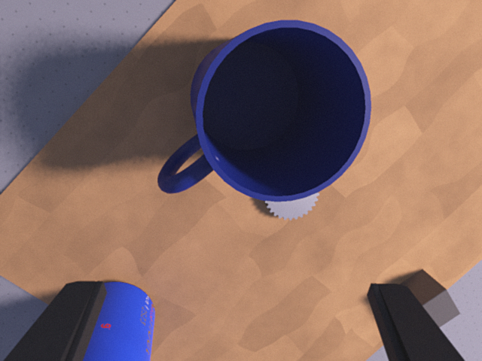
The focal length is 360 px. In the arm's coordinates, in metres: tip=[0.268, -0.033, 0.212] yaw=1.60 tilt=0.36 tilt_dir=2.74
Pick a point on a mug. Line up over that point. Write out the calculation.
Mug: at (275, 113)
Going straight down, the gripper lands at: (200, 141)
Offset right in the picture ≈ 0.057 m
Offset up in the picture ≈ 0.021 m
Picture right, in the arm's axes = (cos(yaw), sin(yaw)) = (cos(1.60), sin(1.60)) = (-0.029, 1.000)
Picture up, in the arm's axes = (-sin(yaw), cos(yaw)) = (-1.000, -0.029)
Move = offset right · picture right + offset up · picture up = 0.057 · (-0.029, 1.000) + 0.021 · (-1.000, -0.029) = (-0.023, 0.056) m
Target = tip + move = (0.268, -0.033) + (-0.023, 0.056) = (0.245, 0.023) m
Distance to move = √((-0.023)² + 0.056²) = 0.061 m
Lined up before the move (within 0.02 m)? 0.061 ≥ 0.02, so no
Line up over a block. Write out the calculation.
Block: at (432, 297)
Going straight down, the gripper lands at: (200, 141)
Offset right in the picture ≈ 0.199 m
Offset up in the picture ≈ -0.137 m
Picture right, in the arm's axes = (cos(yaw), sin(yaw)) = (cos(1.60), sin(1.60)) = (-0.029, 1.000)
Picture up, in the arm's axes = (-sin(yaw), cos(yaw)) = (-1.000, -0.029)
Move = offset right · picture right + offset up · picture up = 0.199 · (-0.029, 1.000) + (-0.137) · (-1.000, -0.029) = (0.131, 0.203) m
Target = tip + move = (0.268, -0.033) + (0.131, 0.203) = (0.399, 0.170) m
Distance to move = √(0.131² + 0.203²) = 0.242 m
Lined up before the move (within 0.02 m)? 0.242 ≥ 0.02, so no
